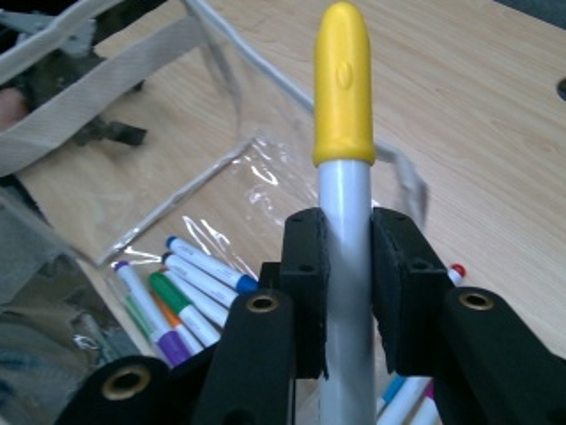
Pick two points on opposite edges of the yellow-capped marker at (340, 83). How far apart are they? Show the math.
True size ≈ 1.7 cm
Endpoints: (315, 83), (370, 83)
Size in pixels = 370 − 315 = 55 px
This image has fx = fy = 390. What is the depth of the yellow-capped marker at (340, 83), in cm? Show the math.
Distance from the camera = focal length × true size / size in pixels = 390 × 1.7 / 55 = 12.1 cm
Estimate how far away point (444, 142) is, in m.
0.41
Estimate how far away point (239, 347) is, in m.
0.06
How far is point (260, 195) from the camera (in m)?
0.40
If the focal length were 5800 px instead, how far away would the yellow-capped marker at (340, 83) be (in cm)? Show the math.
Distance from the camera = focal length × true size / size in pixels = 5800 × 1.7 / 55 = 179.3 cm
